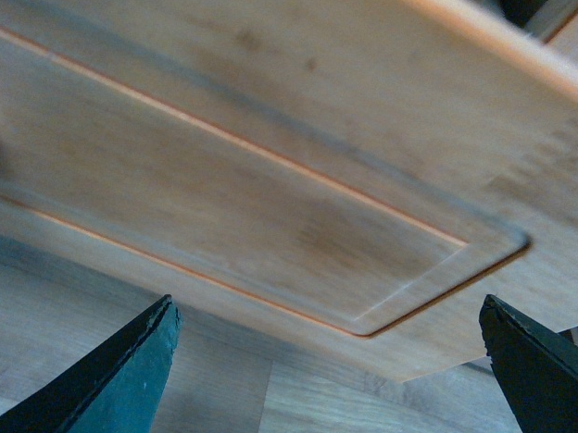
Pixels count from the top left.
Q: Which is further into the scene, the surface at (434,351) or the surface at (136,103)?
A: the surface at (434,351)
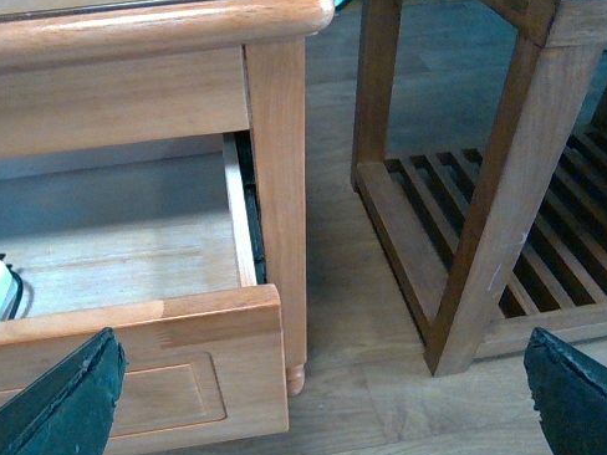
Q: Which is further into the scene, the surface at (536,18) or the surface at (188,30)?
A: the surface at (536,18)
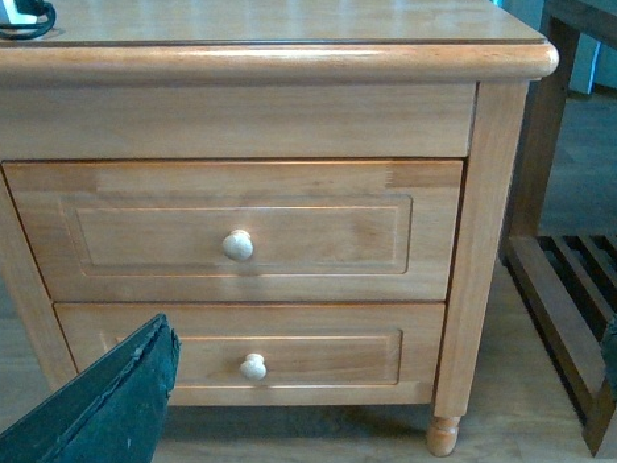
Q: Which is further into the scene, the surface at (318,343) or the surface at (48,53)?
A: the surface at (318,343)
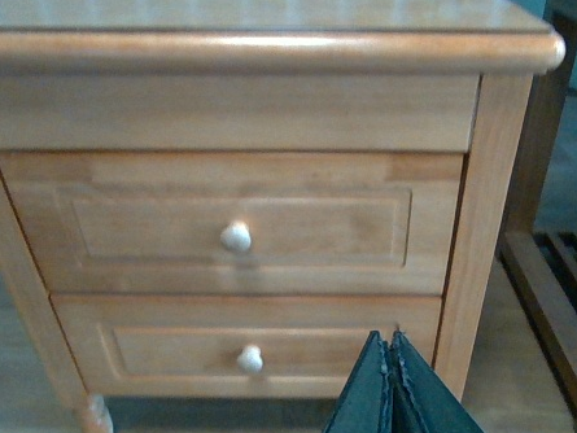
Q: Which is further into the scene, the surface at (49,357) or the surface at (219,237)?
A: the surface at (49,357)
